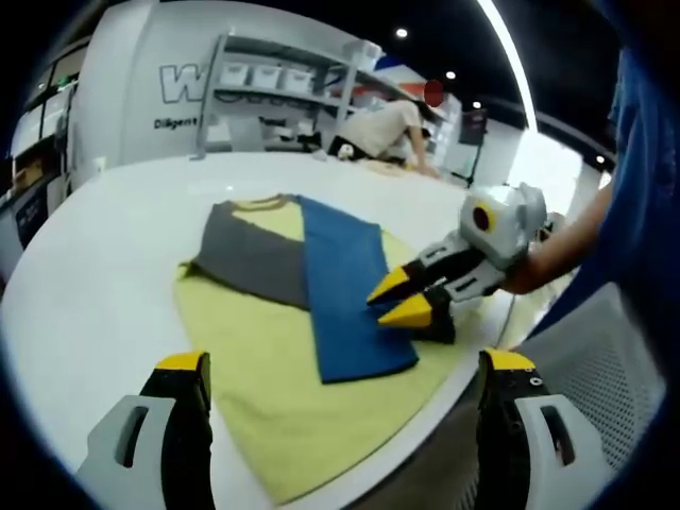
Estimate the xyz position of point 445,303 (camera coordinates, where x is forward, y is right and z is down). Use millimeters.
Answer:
(186, 91, 44)

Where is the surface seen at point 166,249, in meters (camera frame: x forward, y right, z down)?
(0.238, -0.244, -0.008)

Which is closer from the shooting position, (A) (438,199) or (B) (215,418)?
(B) (215,418)

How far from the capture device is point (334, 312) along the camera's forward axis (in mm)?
219

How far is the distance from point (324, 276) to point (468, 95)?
6001 mm

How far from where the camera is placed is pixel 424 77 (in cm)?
343.4

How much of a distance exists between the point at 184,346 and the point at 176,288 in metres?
0.07

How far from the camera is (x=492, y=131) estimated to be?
155.61 inches

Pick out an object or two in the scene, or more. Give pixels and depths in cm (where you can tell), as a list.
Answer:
- round white table (97,286)
- crouching person (388,133): 148.6 cm
- folded blue strip (346,286): 25.7 cm
- brown collar (260,202): 42.6 cm
- yellow-green sheet (266,383): 14.1 cm

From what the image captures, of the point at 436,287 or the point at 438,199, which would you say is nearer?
the point at 436,287

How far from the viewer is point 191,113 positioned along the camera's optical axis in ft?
5.54

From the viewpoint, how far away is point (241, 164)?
0.73 meters

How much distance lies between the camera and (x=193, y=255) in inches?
9.58

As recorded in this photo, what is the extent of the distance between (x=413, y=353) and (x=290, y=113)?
3075mm

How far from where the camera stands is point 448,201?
0.92 meters

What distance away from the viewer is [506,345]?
0.22m

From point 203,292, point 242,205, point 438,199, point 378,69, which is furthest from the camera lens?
point 378,69
